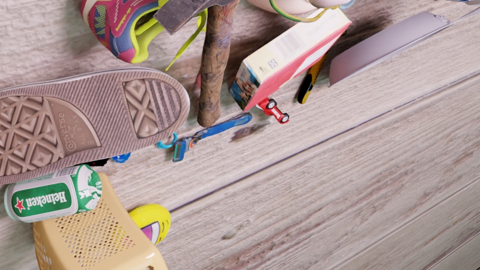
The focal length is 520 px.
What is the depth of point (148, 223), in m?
0.753
